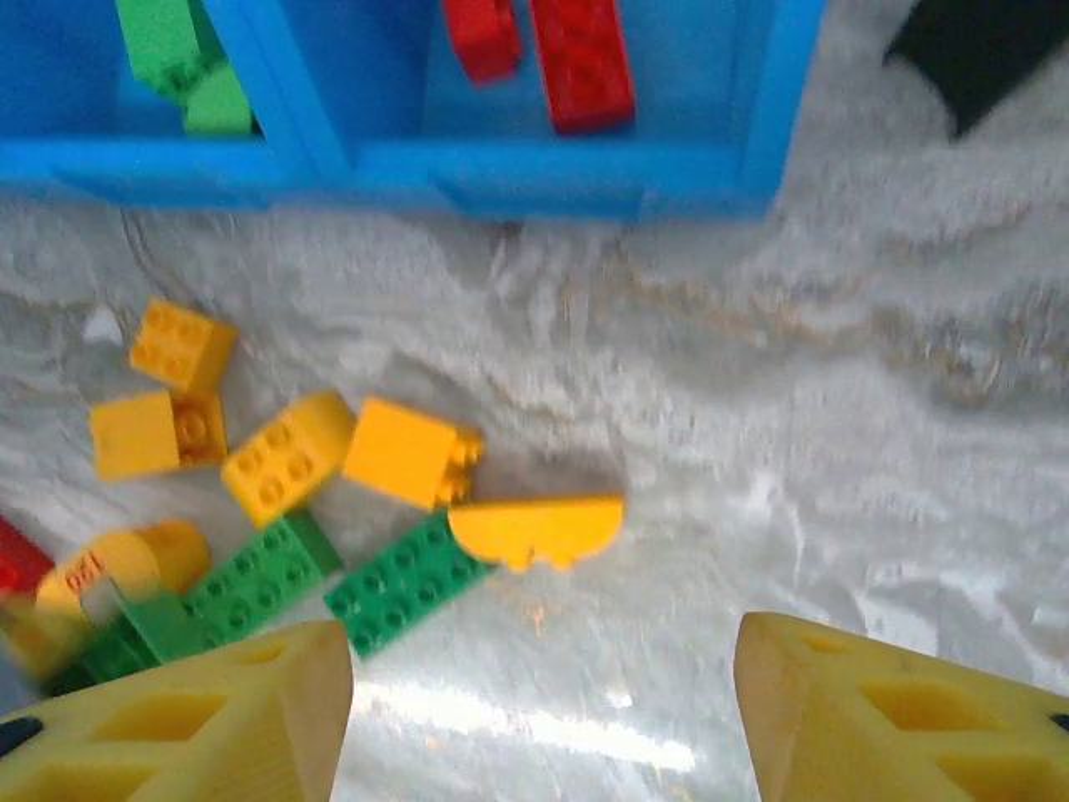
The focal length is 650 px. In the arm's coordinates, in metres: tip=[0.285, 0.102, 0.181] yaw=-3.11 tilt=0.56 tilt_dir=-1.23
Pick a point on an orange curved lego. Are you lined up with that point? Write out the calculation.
Orange curved lego: at (562, 533)
Going straight down, the gripper lands at: (616, 535)
Gap right in the image ≈ -0.019 m
Gap up in the image ≈ 0.001 m
Image right, in the arm's axes = (cos(yaw), sin(yaw)) = (cos(-3.11), sin(-3.11)) = (-1.000, -0.032)
Image up, in the arm's axes = (-sin(yaw), cos(yaw)) = (0.032, -1.000)
Move = gap right × image right + gap up × image up = -0.019 × (-1.000, -0.032) + 0.001 × (0.032, -1.000) = (0.019, 0.000) m
Goal = tip + move = (0.285, 0.102) + (0.019, 0.000) = (0.304, 0.102) m
Distance to move = √(0.019² + 0.000²) = 0.019 m
Lined up (within 0.02 m)? 0.019 < 0.02, so yes
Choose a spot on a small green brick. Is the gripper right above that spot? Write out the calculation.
Small green brick: at (425, 568)
Going straight down, the gripper lands at: (616, 535)
Gap right in the image ≈ -0.075 m
Gap up in the image ≈ -0.015 m
Image right, in the arm's axes = (cos(yaw), sin(yaw)) = (cos(-3.11), sin(-3.11)) = (-1.000, -0.032)
Image up, in the arm's axes = (-sin(yaw), cos(yaw)) = (0.032, -1.000)
Move = gap right × image right + gap up × image up = -0.075 × (-1.000, -0.032) + (-0.015) × (0.032, -1.000) = (0.075, 0.017) m
Goal = tip + move = (0.285, 0.102) + (0.075, 0.017) = (0.360, 0.119) m
Distance to move = √(0.075² + 0.017²) = 0.077 m
Lined up (within 0.02 m)? 0.077 ≥ 0.02, so no
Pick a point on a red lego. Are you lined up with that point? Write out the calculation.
Red lego: at (580, 34)
Going straight down, the gripper lands at: (616, 535)
Gap right in the image ≈ -0.007 m
Gap up in the image ≈ 0.184 m
Image right, in the arm's axes = (cos(yaw), sin(yaw)) = (cos(-3.11), sin(-3.11)) = (-1.000, -0.032)
Image up, in the arm's axes = (-sin(yaw), cos(yaw)) = (0.032, -1.000)
Move = gap right × image right + gap up × image up = -0.007 × (-1.000, -0.032) + 0.184 × (0.032, -1.000) = (0.013, -0.184) m
Goal = tip + move = (0.285, 0.102) + (0.013, -0.184) = (0.298, -0.082) m
Distance to move = √(0.013² + (-0.184)²) = 0.184 m
Lined up (within 0.02 m)? 0.184 ≥ 0.02, so no
